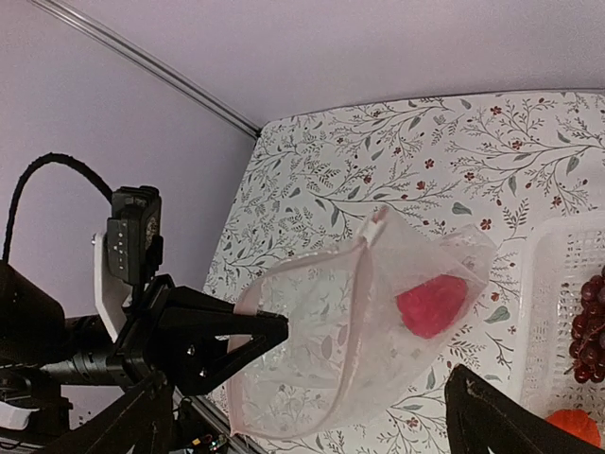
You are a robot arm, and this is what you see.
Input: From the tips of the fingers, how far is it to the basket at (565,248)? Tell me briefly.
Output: Roughly 321mm.
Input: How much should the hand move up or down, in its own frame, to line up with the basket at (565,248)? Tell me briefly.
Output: You'd move 45mm down.
